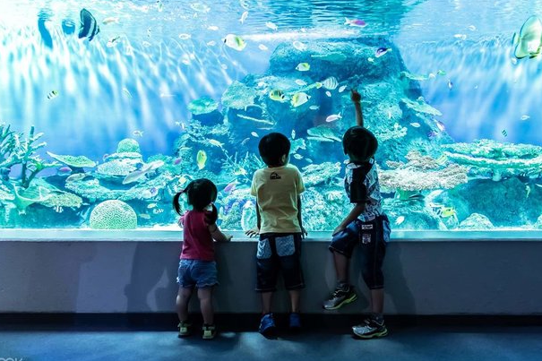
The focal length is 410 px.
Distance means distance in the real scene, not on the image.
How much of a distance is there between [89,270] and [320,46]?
122 inches

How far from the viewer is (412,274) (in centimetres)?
306

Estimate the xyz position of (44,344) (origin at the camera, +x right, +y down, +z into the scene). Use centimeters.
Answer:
(-153, 111, 284)

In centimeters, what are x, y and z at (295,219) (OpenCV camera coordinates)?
(17, 28, 294)

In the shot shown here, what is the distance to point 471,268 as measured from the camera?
3045mm

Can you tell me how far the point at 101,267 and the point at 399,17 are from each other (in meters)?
3.72

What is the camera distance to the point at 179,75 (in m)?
4.43

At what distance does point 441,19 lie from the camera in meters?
4.23

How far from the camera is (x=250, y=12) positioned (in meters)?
4.17

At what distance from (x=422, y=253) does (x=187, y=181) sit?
2497mm

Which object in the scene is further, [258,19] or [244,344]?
[258,19]

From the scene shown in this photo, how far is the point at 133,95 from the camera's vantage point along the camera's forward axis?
14.3ft

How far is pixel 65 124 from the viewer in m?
4.24

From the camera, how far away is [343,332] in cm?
294

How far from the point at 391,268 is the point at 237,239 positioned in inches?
46.1

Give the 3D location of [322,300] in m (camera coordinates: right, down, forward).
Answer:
(0.39, 0.90, 3.09)

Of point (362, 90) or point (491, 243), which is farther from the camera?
point (362, 90)

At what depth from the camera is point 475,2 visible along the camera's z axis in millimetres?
3940

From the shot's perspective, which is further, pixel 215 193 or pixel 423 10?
pixel 423 10

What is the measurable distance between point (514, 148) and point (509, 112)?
371mm

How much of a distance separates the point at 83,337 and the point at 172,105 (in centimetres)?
240
